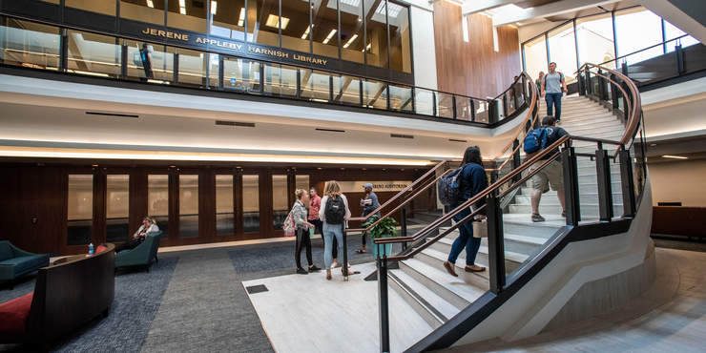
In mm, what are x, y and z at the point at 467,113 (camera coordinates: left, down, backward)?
(-4127, -2278, -10734)

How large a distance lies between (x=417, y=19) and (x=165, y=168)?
11.8m

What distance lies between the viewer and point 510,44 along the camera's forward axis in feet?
52.9

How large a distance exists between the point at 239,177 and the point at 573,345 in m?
9.67

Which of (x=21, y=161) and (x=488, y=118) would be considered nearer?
(x=21, y=161)

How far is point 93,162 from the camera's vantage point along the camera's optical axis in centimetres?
823

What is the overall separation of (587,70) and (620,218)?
664 centimetres

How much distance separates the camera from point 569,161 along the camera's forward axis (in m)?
3.40

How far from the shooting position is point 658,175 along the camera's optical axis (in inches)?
488

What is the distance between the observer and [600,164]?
367cm

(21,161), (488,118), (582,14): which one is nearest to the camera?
(21,161)

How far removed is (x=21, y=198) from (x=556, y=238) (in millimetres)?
12045

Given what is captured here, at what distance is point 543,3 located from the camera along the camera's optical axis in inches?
520

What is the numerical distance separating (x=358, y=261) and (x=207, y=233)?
592 cm

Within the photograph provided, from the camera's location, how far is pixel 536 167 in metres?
3.52

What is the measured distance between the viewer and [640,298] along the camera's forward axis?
4.18m

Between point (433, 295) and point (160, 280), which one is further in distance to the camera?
point (160, 280)

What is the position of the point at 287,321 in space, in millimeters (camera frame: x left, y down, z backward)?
(771, 1716, -3527)

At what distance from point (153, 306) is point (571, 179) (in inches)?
221

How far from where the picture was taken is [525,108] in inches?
353

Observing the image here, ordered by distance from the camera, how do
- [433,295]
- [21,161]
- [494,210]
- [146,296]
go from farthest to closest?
[21,161]
[146,296]
[433,295]
[494,210]

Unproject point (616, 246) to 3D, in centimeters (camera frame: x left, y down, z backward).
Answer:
(-340, 90, -385)

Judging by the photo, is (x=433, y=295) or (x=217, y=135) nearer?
(x=433, y=295)
